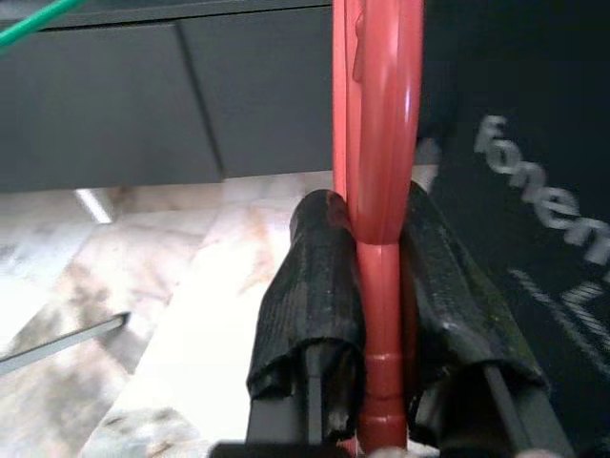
Q: What distance separates the surface at (364, 169) from the camera in meters?
A: 0.061 metres
Q: ok so the surface at (121, 261) and the surface at (174, 384), which one is further away from the camera in this shot
A: the surface at (121, 261)
Q: Can you tell how far the surface at (197, 292) is from the camera in meters?
A: 0.901 metres
